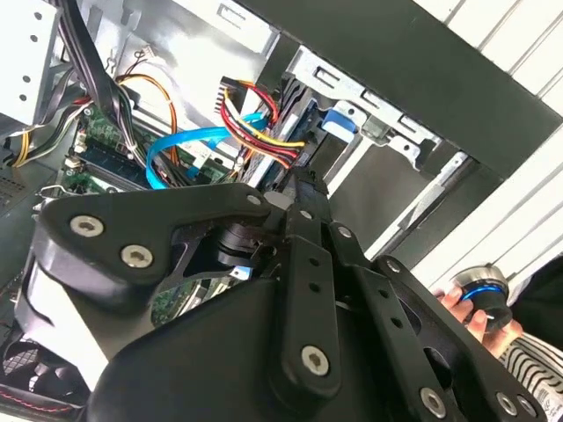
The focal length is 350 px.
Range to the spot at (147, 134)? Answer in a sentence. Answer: It's 338 millimetres away.
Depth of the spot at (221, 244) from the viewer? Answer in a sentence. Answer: It's roughly 107 millimetres from the lens.
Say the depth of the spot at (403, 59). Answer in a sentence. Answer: That's 144 millimetres.
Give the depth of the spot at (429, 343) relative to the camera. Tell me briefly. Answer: 101 millimetres or so.
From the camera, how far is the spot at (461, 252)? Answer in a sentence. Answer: The depth is 420 millimetres.
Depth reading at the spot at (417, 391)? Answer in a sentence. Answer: It's roughly 66 millimetres from the lens.
